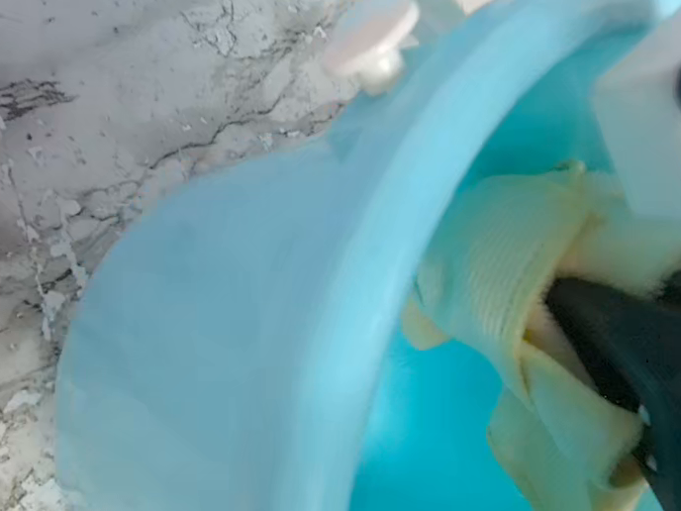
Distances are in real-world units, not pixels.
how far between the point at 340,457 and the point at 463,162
4.0 centimeters
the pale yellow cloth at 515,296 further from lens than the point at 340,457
yes
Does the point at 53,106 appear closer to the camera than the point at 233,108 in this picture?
yes
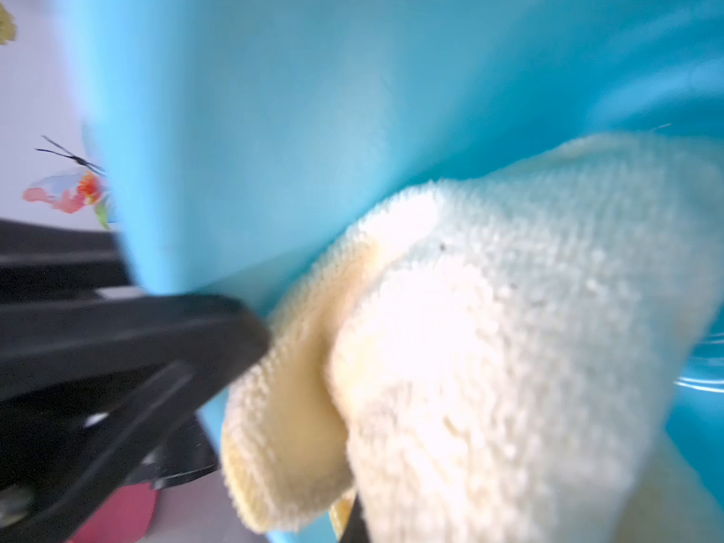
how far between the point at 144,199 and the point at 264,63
3.0 centimeters
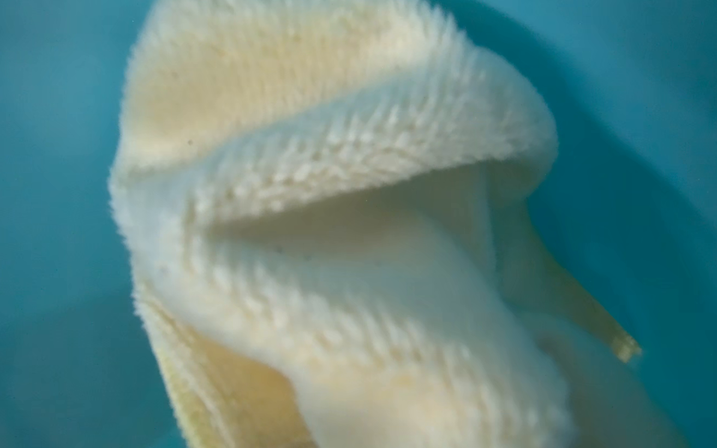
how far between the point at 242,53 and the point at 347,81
2.0 centimeters
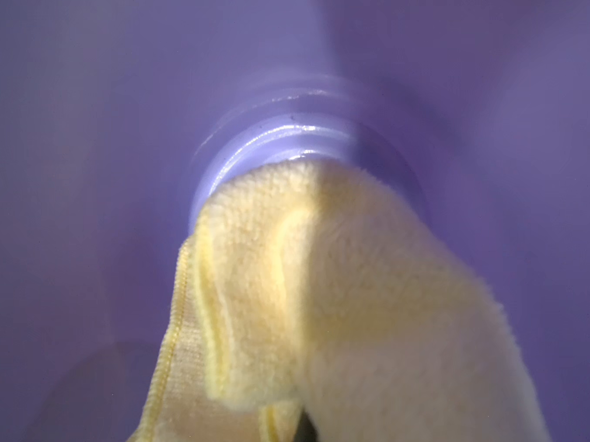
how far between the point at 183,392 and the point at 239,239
6.2 centimeters
